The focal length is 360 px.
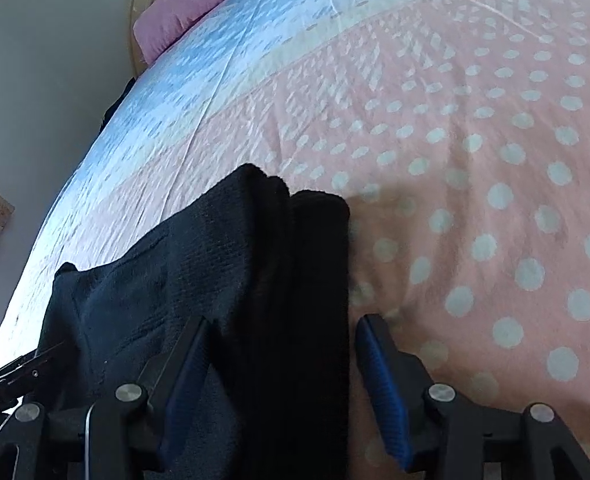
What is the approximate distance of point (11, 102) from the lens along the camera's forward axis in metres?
1.463

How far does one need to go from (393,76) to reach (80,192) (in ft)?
2.310

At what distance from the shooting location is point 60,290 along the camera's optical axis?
0.255 m

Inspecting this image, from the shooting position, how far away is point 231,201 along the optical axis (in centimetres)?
13.8

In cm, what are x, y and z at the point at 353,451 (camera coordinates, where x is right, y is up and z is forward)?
(1.9, -6.6, 9.6)

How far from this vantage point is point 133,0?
1.439 m

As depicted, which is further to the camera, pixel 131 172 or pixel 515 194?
pixel 131 172

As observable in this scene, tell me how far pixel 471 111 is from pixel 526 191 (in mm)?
53

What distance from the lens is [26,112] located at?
1.551 meters

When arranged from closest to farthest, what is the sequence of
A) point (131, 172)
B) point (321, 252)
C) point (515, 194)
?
point (515, 194) → point (321, 252) → point (131, 172)

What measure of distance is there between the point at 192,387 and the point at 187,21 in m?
1.463

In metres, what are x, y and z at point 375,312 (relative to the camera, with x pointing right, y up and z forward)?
(0.027, -0.024, 0.116)

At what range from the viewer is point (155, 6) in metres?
1.195

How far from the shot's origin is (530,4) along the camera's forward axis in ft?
0.509

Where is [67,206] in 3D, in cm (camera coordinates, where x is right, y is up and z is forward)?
(-52.8, 7.6, 70.2)

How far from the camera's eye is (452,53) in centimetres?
17.2

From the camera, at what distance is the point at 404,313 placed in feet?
0.357

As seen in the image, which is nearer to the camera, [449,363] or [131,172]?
[449,363]

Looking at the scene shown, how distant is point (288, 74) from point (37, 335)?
455mm

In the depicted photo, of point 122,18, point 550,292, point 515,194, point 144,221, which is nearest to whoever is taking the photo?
point 550,292

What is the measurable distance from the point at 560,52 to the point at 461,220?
0.112m

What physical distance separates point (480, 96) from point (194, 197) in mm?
220
